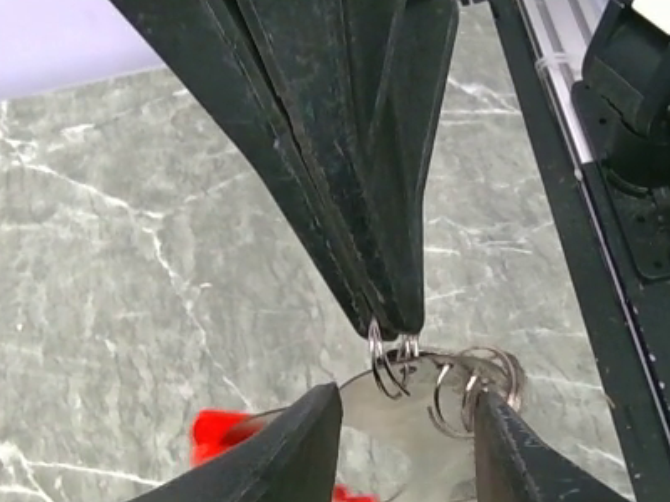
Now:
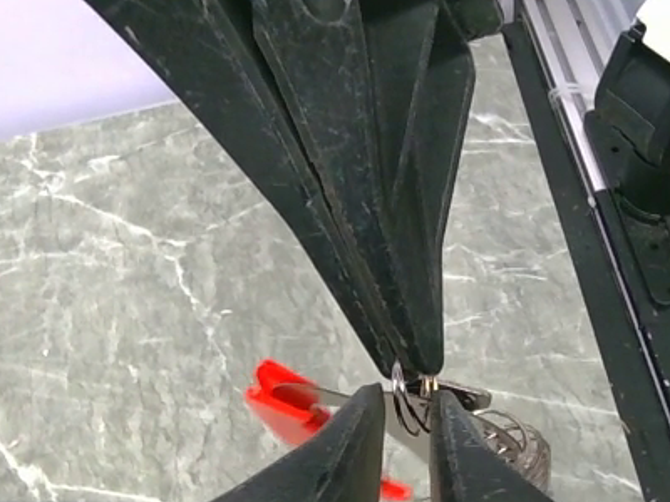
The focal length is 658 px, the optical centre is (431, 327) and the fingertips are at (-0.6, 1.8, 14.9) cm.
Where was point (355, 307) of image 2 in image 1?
[329, 259]
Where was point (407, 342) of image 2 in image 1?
[385, 297]
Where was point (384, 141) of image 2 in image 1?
[359, 79]
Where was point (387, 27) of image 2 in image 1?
out of view
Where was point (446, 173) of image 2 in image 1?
[427, 121]
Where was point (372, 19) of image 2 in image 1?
out of view
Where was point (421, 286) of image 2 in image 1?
[400, 240]
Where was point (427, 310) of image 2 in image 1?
[407, 265]
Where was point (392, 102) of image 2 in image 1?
[368, 38]
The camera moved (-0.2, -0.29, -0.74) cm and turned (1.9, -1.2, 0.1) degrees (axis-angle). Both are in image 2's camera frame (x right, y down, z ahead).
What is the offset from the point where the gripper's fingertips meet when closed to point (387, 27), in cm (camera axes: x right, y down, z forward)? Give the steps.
Same point in image 1: out of view, so can't triangulate
Depth by eye ~ 13.8 cm
Right of the camera = (x - centre x) * depth / focal length = (387 - 431) * 13.8 / 658 = -0.9 cm
Down from the camera = (y - centre y) * depth / focal length = (27 - 327) * 13.8 / 658 = -6.3 cm
Offset = (right, down, depth) - fingertips = (-0.9, -6.3, 13.8) - (-0.6, 1.8, 14.9) = (-0.3, -8.1, -1.1) cm
Would closing now pinch that exact spot? no
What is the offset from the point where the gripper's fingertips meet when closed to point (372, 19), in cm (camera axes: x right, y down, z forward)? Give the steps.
Same point in image 1: out of view, so can't triangulate
Depth by eye ~ 13.7 cm
Right of the camera = (x - centre x) * depth / focal length = (372 - 431) * 13.7 / 658 = -1.2 cm
Down from the camera = (y - centre y) * depth / focal length = (19 - 327) * 13.7 / 658 = -6.4 cm
Offset = (right, down, depth) - fingertips = (-1.2, -6.4, 13.7) - (-0.6, 1.8, 14.9) = (-0.6, -8.2, -1.2) cm
Would closing now pinch that exact spot? no
